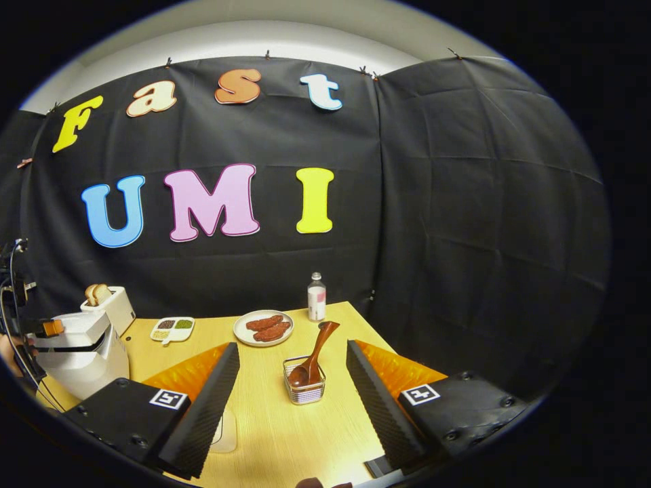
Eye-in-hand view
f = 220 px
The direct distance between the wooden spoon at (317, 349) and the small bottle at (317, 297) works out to 0.270 m.
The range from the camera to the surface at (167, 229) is 0.670 m.
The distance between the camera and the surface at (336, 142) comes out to 0.899 m.
